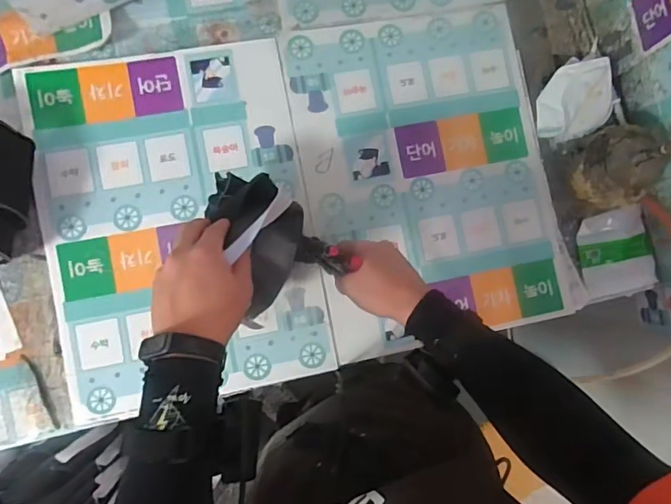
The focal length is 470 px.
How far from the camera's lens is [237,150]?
762mm

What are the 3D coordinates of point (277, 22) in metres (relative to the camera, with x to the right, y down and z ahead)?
(-0.092, -0.372, 0.781)

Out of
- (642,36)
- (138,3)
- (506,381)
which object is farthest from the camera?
(138,3)

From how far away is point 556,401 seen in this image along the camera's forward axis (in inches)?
17.88

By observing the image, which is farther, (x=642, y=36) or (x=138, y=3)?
(x=138, y=3)

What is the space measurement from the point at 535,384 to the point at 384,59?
56.2 cm

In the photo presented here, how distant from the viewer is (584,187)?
2.321ft

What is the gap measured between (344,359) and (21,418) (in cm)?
47.9

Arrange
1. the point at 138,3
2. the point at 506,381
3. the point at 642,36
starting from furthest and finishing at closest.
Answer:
the point at 138,3 > the point at 642,36 > the point at 506,381

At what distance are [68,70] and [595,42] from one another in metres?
0.83

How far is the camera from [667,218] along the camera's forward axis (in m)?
0.72

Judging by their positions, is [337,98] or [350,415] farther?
[337,98]

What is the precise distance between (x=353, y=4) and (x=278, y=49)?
147 millimetres

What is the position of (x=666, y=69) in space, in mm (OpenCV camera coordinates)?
(494, -272, 665)

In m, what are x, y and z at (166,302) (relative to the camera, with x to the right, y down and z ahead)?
(-0.150, 0.045, 0.440)

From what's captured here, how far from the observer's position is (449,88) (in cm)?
77.0

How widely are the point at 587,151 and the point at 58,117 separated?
0.80 m

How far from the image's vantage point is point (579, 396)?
1.448 feet

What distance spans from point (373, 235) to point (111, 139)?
0.43 meters

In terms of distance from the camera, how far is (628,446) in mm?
405

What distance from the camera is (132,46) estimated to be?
78.3 centimetres

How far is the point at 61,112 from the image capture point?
2.480 feet

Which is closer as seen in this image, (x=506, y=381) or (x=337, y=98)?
(x=506, y=381)
